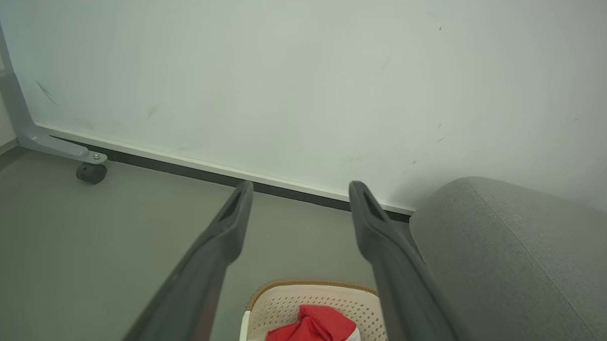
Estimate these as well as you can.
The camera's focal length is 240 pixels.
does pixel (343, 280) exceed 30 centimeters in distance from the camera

Yes.

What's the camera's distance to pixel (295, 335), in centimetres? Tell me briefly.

Its depth is about 42.0 centimeters.

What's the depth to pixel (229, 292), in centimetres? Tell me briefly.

I'd estimate 51.5 centimeters.

